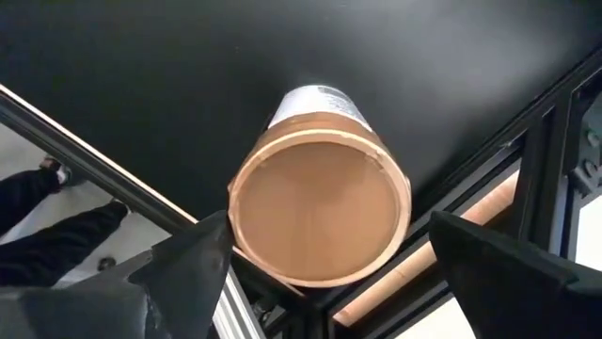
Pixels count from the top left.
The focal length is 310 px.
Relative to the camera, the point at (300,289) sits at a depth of 9.8 inches.
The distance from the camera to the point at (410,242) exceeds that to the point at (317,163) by 5.1 inches.
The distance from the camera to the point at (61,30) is 6.8 inches.
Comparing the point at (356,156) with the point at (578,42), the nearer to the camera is the point at (356,156).
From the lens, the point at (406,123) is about 7.6 inches away.
